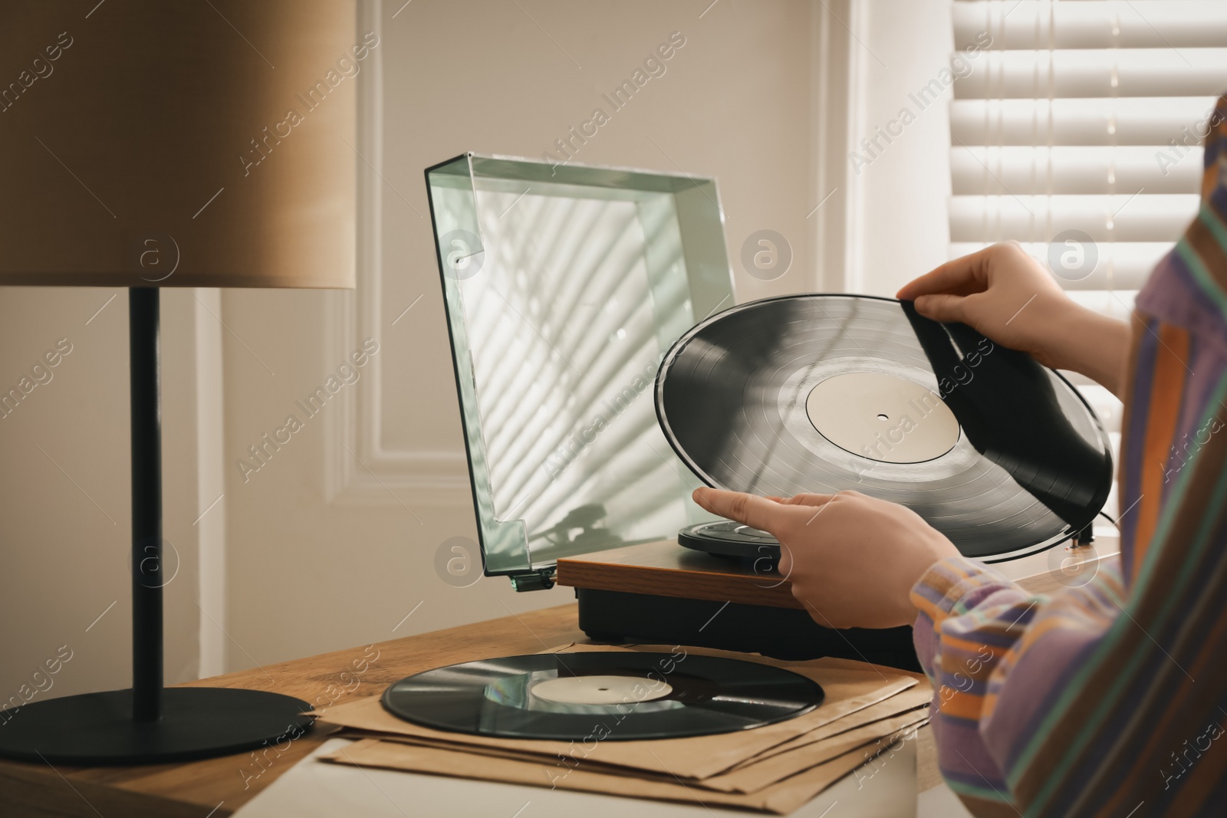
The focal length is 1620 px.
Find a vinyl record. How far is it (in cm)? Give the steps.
Location: (887, 417)
Endpoints: (662, 362), (1108, 476)
Apparent span = √((1108 − 662)² + (476 − 362)²) = 460 px
Physical span ≈ 29.0 cm
Distance = focal length × physical span / apparent span = 1620 × 29.0 / 460 = 102.1 cm
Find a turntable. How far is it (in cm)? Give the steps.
Location: (711, 409)
Endpoints: (445, 306), (1074, 536)
Apparent span = √((1074 − 445)² + (536 − 306)²) = 670 px
Physical span ≈ 44.0 cm
Distance = focal length × physical span / apparent span = 1620 × 44.0 / 670 = 106.4 cm
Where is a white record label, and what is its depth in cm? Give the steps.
Location: (883, 417)
Endpoints: (807, 399), (957, 435)
Apparent span = √((957 − 807)² + (435 − 399)²) = 154 px
Physical span ≈ 10.0 cm
Distance = focal length × physical span / apparent span = 1620 × 10.0 / 154 = 105.2 cm
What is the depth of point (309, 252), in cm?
92.4
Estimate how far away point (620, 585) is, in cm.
99.2
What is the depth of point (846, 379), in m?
1.048
